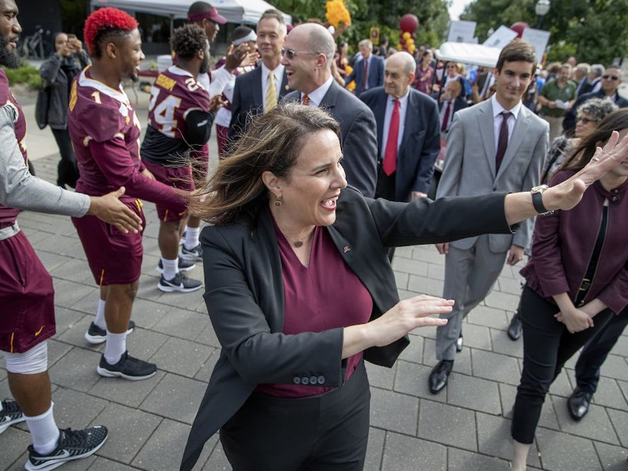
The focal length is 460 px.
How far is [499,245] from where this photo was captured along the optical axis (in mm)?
3192

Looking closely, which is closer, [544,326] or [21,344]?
[21,344]

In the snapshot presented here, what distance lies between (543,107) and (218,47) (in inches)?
818

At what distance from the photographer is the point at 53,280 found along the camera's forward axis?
4.23 meters

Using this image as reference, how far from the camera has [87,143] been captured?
260cm

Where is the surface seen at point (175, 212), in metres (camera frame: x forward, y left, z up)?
(4.06, 1.23, 0.20)

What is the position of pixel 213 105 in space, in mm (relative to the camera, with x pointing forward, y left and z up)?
(5107, 1121, 1444)

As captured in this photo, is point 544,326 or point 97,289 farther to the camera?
point 97,289

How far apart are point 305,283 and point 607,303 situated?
1.90 metres

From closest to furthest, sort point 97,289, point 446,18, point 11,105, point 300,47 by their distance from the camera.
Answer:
point 11,105
point 300,47
point 97,289
point 446,18

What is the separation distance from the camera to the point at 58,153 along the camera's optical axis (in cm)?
780

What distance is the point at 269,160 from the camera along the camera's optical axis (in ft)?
5.37

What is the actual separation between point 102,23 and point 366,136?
171 centimetres

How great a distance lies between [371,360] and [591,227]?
59.2 inches

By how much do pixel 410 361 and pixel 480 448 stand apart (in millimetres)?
867

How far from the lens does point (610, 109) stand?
393cm

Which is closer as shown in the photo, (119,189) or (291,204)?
(291,204)

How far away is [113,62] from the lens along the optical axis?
271cm

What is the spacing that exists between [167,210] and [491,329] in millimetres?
3102

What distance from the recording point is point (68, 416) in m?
2.81

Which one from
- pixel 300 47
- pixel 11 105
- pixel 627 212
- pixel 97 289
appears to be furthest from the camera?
pixel 97 289

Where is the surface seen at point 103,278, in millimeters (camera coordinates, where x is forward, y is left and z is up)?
(2947, 1354, -276)

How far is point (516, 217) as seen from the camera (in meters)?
1.58
